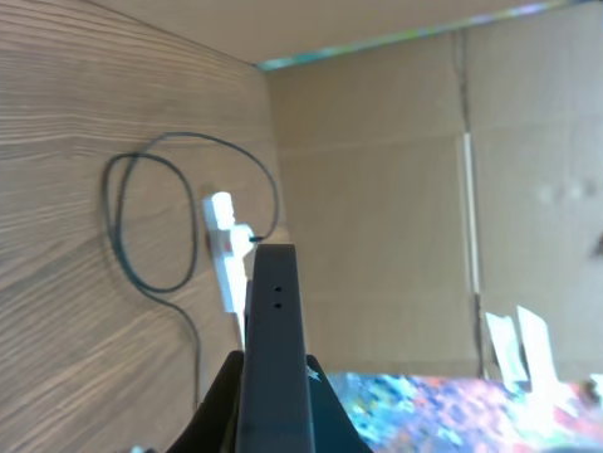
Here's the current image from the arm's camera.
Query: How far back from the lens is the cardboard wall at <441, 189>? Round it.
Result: 94 centimetres
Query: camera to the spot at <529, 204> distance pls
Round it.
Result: 91 centimetres
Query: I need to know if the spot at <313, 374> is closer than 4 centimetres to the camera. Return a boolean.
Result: false
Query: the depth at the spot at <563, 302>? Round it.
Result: 93 centimetres
